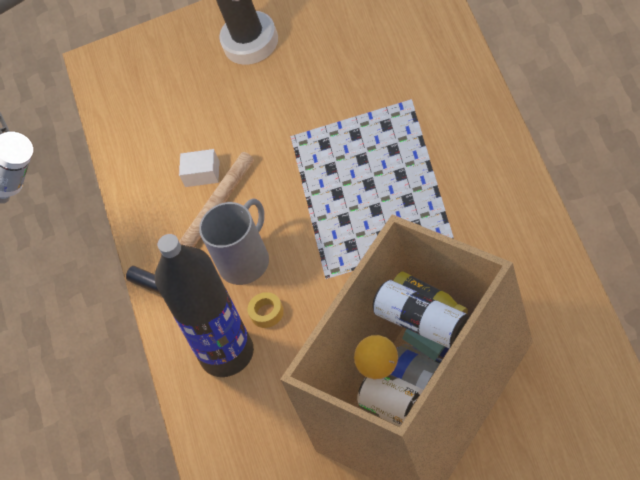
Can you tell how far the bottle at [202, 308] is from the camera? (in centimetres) 262 cm
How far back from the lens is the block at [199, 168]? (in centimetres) 297 cm
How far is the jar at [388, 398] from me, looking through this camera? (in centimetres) 255 cm
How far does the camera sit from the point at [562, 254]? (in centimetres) 276 cm
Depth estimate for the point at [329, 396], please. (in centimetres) 246 cm
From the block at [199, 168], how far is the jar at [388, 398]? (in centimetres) 62 cm
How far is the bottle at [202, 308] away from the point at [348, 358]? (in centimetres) 22 cm
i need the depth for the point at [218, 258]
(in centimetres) 281 cm
